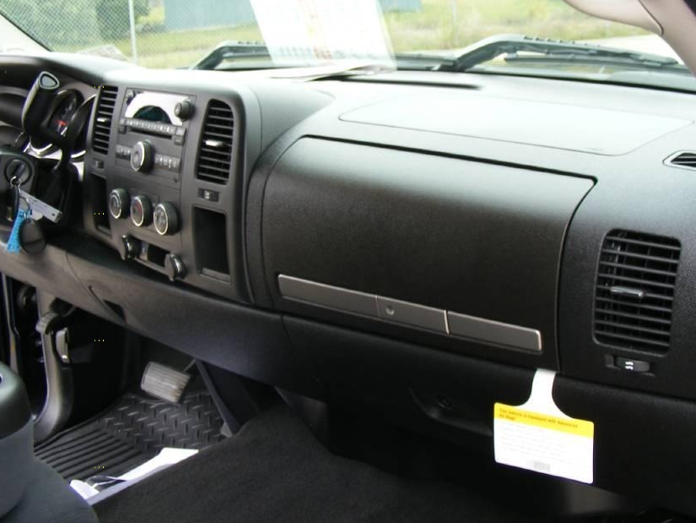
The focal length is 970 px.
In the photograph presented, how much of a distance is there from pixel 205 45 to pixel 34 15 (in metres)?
0.58

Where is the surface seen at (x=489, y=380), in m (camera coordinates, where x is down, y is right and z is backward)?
(0.22, 0.26, -1.76)

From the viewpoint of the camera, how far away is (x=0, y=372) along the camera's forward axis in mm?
1929

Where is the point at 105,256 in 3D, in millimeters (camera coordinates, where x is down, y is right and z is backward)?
(-13, -635, -2550)

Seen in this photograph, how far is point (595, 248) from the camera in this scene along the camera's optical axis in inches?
60.1

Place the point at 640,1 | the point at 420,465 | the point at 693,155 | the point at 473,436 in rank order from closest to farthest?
the point at 640,1, the point at 693,155, the point at 473,436, the point at 420,465

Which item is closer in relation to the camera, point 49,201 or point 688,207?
point 688,207

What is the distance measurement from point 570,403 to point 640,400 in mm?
130

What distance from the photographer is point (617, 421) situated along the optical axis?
1602 millimetres

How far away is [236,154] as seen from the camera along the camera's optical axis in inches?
80.6

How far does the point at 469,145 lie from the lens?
184cm

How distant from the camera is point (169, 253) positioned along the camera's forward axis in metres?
2.25

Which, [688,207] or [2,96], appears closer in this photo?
[688,207]

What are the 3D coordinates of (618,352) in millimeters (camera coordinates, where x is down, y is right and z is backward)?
(145, 430, -1538)

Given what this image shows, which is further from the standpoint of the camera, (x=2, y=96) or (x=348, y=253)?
(x=2, y=96)

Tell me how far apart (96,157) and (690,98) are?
56.0 inches

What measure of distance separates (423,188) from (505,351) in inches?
12.9

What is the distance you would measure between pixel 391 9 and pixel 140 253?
36.6 inches

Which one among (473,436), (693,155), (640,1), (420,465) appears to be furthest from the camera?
(420,465)

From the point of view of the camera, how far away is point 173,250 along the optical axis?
2235mm

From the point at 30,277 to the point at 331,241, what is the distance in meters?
1.34

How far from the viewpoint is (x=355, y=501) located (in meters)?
2.41

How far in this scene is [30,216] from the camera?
248cm
